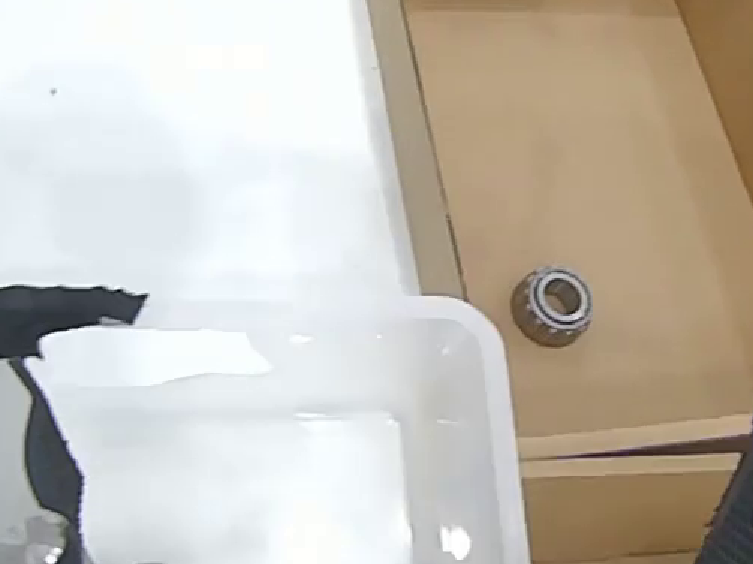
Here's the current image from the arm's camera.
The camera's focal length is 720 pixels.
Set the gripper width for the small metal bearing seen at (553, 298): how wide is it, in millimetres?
37 millimetres

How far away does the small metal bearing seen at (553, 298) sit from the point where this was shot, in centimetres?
34.9 centimetres

